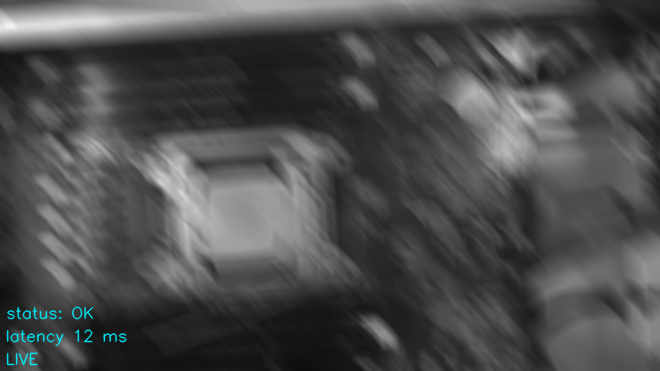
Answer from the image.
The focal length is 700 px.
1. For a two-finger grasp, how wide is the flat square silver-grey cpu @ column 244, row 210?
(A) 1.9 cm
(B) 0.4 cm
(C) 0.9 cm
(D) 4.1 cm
(D) 4.1 cm
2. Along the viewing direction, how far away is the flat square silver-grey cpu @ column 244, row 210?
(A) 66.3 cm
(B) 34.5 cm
(B) 34.5 cm
